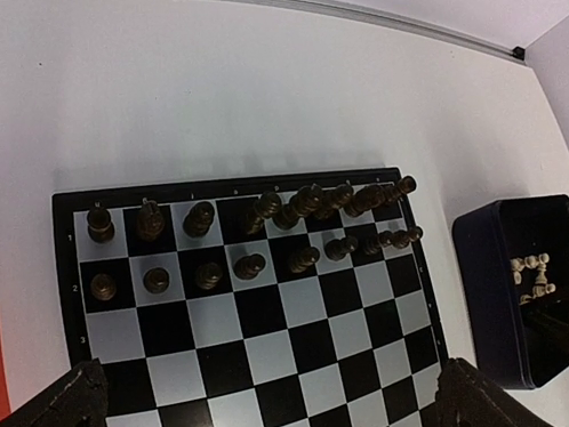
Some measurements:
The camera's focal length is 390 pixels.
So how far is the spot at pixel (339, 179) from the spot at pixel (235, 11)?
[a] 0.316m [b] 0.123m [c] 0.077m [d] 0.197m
d
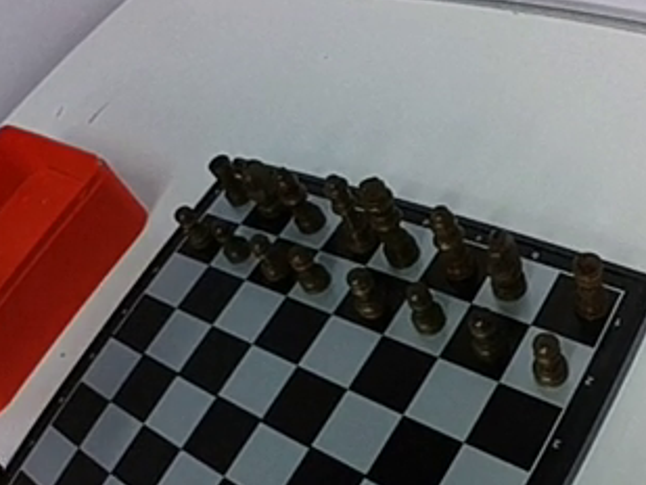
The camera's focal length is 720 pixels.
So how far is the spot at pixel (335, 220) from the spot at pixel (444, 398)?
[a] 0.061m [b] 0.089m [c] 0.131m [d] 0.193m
c
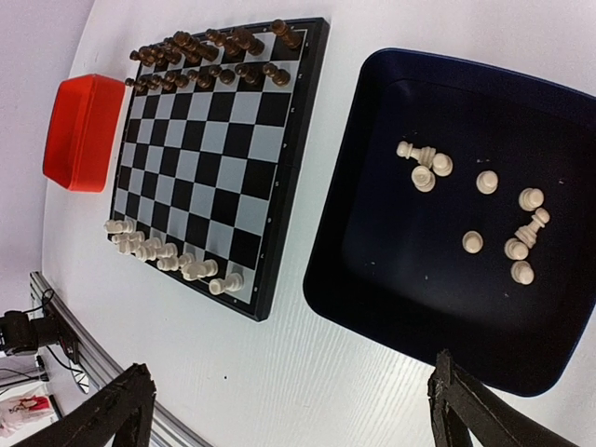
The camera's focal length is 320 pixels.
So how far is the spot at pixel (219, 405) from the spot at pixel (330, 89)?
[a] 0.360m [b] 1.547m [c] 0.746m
a
